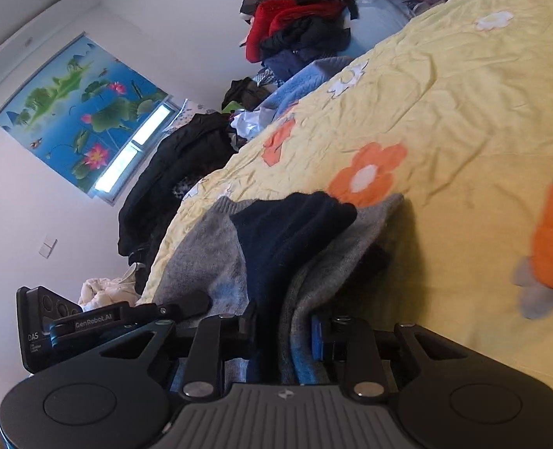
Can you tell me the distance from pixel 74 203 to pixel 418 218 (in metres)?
2.432

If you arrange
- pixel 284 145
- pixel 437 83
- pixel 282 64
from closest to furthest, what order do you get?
pixel 437 83, pixel 284 145, pixel 282 64

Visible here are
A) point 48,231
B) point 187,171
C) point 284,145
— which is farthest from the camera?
point 48,231

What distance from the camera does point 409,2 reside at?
3.969 ft

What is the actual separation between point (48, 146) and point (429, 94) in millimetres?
2626

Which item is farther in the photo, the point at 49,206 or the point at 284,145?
the point at 49,206

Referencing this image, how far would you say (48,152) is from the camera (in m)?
1.794

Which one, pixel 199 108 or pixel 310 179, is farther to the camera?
pixel 199 108

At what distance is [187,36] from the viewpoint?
2329 mm

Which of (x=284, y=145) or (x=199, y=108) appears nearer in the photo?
(x=284, y=145)

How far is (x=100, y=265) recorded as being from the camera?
1965 millimetres

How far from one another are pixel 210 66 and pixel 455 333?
3.109m

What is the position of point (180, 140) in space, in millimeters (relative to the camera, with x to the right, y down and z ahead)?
(-345, -303, 976)

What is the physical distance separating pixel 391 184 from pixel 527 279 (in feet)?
0.481

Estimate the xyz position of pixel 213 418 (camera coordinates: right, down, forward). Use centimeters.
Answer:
(-1.3, 3.9, 4.8)

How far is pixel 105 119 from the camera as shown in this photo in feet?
6.908

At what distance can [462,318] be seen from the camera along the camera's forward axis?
12.0 centimetres

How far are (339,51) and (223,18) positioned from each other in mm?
1355

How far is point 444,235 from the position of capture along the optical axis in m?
0.159

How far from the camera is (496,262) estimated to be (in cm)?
11.9

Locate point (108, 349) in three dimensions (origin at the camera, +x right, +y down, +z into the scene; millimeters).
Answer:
(-48, 35, 67)

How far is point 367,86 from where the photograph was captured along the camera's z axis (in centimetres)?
37.9

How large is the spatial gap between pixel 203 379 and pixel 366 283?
149mm
